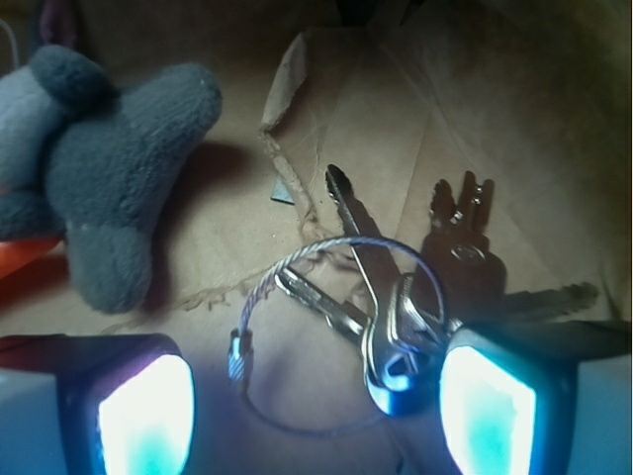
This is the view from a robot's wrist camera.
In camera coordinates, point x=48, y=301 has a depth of 0.086 m.
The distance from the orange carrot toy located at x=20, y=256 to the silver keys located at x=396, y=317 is 0.092 m.
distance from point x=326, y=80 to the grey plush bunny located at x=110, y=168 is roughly 0.068 m
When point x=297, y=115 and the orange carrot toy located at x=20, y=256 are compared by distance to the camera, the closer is the orange carrot toy located at x=20, y=256.
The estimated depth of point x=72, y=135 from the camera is 0.069 m.
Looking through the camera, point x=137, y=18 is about 0.097 m away.
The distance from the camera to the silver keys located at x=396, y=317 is 0.079 m.
